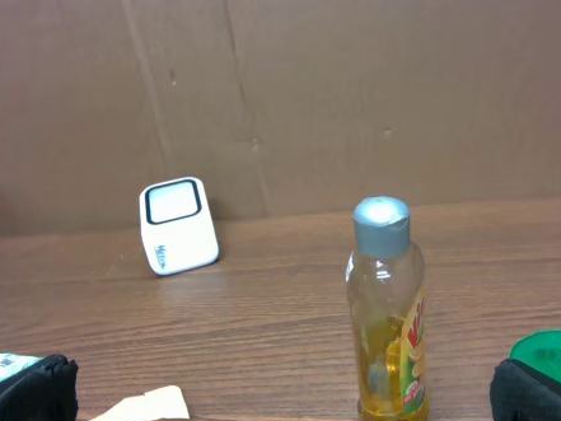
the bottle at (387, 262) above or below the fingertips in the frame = above
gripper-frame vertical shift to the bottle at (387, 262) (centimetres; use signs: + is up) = -4.1
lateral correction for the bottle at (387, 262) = right
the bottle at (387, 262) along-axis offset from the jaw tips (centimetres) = 12.8
